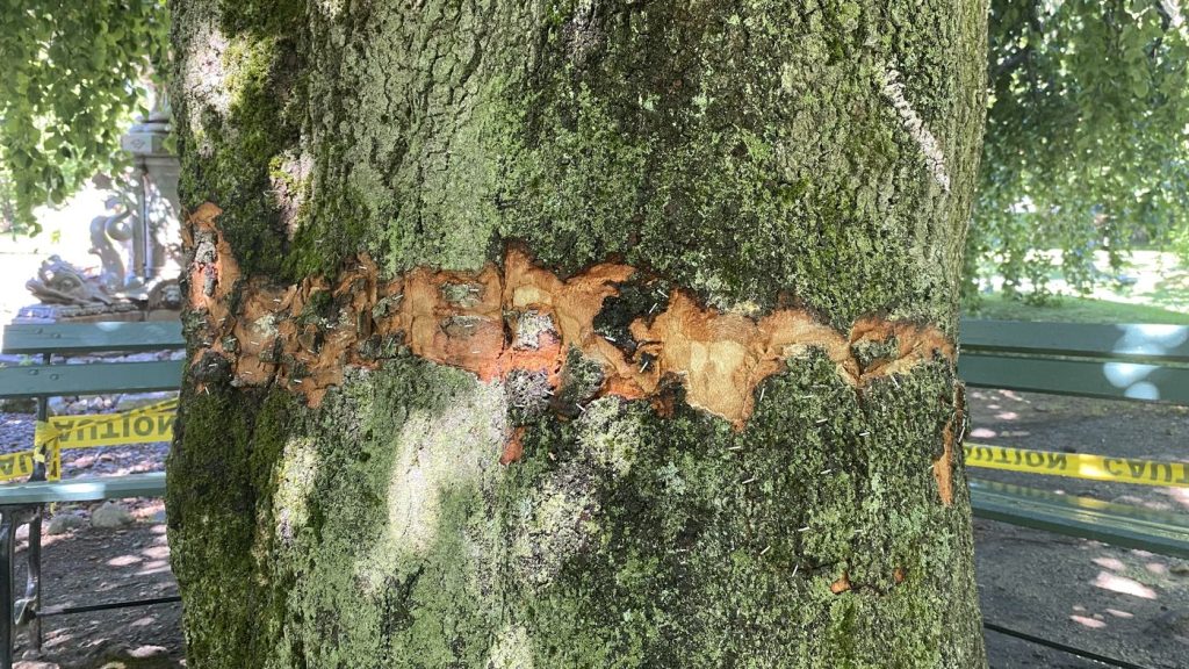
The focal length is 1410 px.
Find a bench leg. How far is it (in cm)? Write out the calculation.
Position in the image: (35, 578)
Endpoints: (35, 649), (38, 506)
Size in the image = sqrt((38 - 35)^2 + (649 - 506)^2) = 143 px
True size ≈ 36.4 cm
Depth = focal length * true size / size in the image = 1410 * 36.4 / 143 = 358.9 cm
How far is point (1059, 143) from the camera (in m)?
5.66
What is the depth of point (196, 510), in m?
2.43
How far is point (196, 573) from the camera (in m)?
2.43
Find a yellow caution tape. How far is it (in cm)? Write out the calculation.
Position in the image: (109, 427)
Endpoints: (34, 437), (172, 421)
Size in the image = sqrt((172 - 34)^2 + (437 - 421)^2) = 139 px
True size ≈ 42.4 cm
Depth = focal length * true size / size in the image = 1410 * 42.4 / 139 = 430.1 cm
